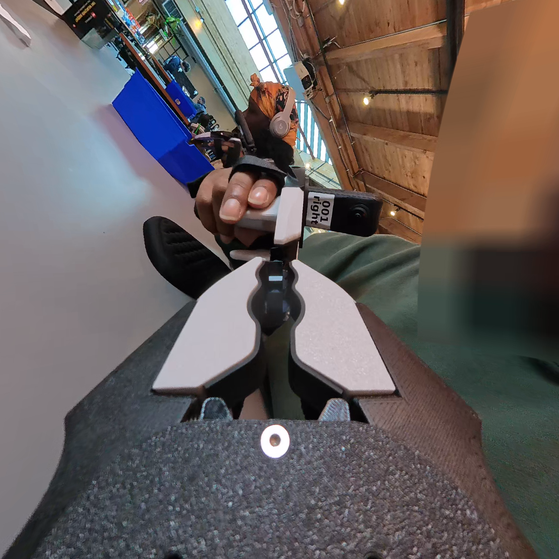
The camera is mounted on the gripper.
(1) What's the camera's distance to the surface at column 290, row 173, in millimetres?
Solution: 194 millimetres
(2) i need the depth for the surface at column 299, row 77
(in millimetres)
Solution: 3869 millimetres
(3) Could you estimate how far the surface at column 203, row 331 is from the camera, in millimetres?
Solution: 80 millimetres
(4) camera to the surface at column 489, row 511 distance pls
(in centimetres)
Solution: 4.3 centimetres
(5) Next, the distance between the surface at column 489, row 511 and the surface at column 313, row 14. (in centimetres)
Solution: 584.3 centimetres
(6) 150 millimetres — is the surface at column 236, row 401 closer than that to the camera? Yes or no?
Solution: yes
